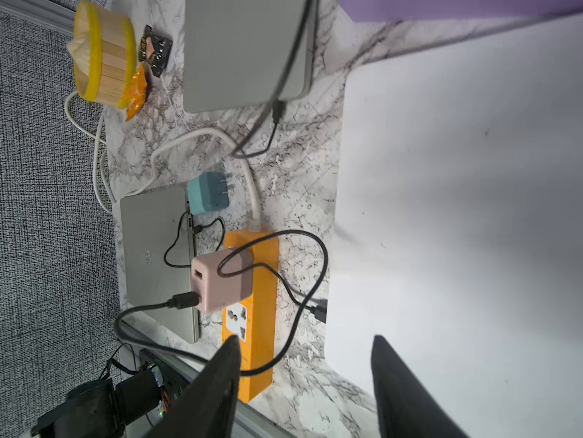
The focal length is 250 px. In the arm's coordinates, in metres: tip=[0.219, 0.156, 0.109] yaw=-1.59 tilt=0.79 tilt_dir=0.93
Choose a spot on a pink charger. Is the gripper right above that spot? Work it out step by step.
Pink charger: pixel (220, 281)
Spot straight below the gripper: (393, 291)
Offset right in the picture: about -0.122 m
Offset up in the picture: about -0.006 m (measured parallel to the ground, though from here the point appears above the landing spot)
Picture right, in the arm's axes = (cos(yaw), sin(yaw)) = (cos(-1.59), sin(-1.59)) = (-0.019, -1.000)
Picture up, in the arm's axes = (-sin(yaw), cos(yaw)) = (1.000, -0.019)
Move = offset right * picture right + offset up * picture up = -0.122 * (-0.019, -1.000) + (-0.006) * (1.000, -0.019) = (-0.004, 0.122) m
New position = tip + move = (0.219, 0.156) + (-0.004, 0.122) = (0.215, 0.278) m
Length of the move = sqrt((-0.004)^2 + 0.122^2) = 0.122 m
Lined up (within 0.02 m)? 0.122 >= 0.02, so no
